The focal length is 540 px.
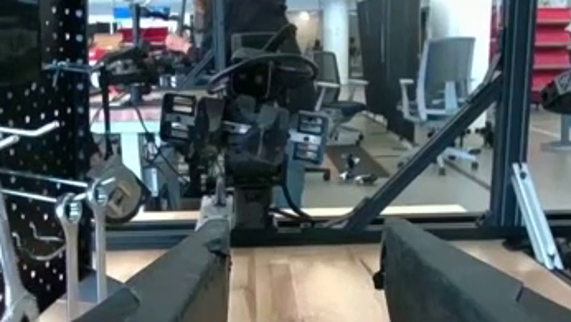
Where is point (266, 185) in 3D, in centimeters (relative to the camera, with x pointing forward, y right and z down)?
(75.9, -2.8, 3.5)

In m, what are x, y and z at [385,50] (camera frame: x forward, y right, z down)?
(4.370, 0.808, -0.901)

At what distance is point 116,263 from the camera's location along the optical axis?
0.70 metres

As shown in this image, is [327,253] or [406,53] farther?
[406,53]

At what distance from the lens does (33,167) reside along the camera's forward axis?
1.499 ft

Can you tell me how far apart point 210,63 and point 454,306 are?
608mm

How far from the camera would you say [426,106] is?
4.02 m

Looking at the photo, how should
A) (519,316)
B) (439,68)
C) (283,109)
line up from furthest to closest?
(439,68) → (283,109) → (519,316)

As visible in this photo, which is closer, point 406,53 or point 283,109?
point 283,109

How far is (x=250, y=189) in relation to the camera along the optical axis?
2.493ft

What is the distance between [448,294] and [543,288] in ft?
2.03

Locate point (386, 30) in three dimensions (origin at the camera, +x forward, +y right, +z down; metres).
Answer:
(4.360, 0.821, -1.061)

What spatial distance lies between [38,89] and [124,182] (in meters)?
0.11

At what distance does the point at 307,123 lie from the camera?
1.945 ft

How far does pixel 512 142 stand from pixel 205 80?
0.45 m

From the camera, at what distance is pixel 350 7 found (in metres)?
4.51

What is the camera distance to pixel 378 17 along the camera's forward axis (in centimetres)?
440.6

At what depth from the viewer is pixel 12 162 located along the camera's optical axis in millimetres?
432

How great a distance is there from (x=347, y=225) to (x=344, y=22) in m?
3.99

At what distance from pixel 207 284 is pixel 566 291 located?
0.63 metres

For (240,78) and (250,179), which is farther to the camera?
(250,179)

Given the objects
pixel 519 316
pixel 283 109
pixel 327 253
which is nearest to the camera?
pixel 519 316

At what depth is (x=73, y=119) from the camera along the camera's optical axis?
508mm
